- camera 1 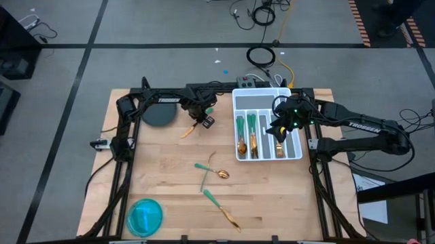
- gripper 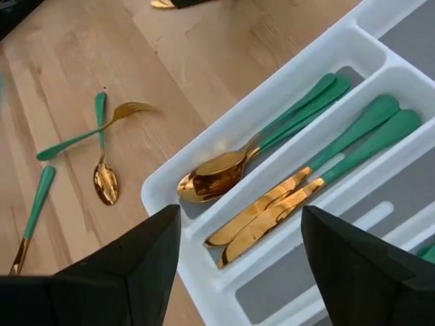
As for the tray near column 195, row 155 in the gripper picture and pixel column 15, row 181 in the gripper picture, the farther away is pixel column 15, row 181 in the gripper picture.
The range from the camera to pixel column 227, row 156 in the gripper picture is 11.9 in.
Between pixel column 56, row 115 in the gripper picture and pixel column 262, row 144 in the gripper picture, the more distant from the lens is pixel column 56, row 115 in the gripper picture.
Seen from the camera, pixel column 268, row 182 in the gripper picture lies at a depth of 11.3 in.
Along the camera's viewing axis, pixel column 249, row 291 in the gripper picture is 10.8 in out.
